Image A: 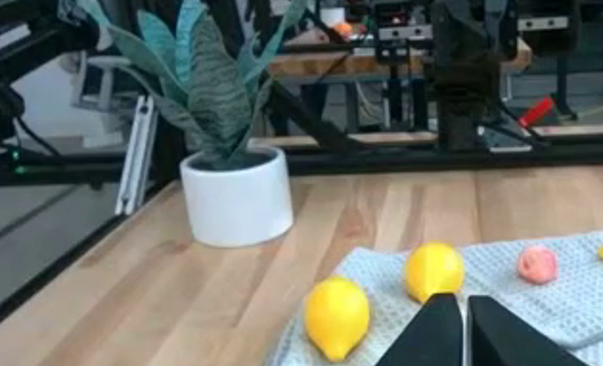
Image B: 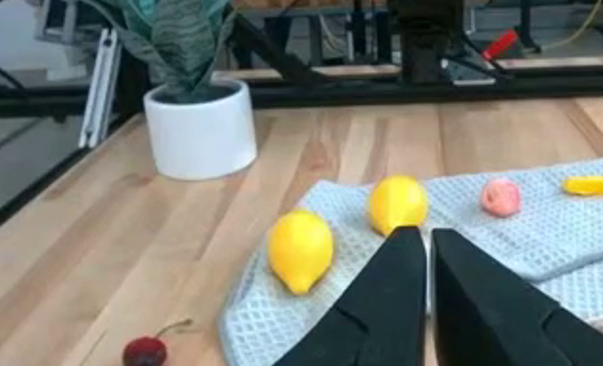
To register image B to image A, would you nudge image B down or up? down
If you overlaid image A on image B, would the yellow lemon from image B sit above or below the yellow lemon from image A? above
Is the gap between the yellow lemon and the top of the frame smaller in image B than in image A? yes
